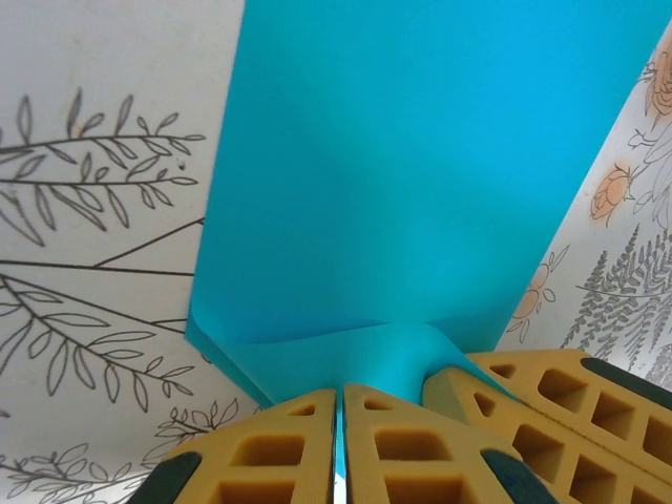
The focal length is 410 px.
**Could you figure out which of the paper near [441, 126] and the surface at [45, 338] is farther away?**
The paper near [441, 126].

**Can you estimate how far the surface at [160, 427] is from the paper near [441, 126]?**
Approx. 8.2 cm.

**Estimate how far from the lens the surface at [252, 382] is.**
Approx. 8.8 cm.

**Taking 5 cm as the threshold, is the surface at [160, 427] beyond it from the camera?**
Yes.

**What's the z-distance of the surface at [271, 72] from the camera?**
Approx. 6.2 cm.

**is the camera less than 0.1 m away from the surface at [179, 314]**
Yes.

